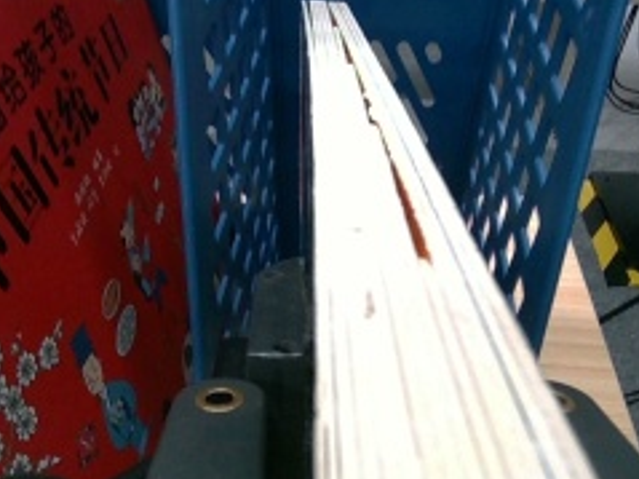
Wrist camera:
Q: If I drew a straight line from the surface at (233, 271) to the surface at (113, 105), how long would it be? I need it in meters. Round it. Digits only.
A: 0.06
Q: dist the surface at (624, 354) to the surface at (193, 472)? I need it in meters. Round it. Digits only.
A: 1.12
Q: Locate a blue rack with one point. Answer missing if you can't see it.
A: (223, 151)
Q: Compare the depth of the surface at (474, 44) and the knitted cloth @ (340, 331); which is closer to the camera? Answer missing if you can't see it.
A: missing
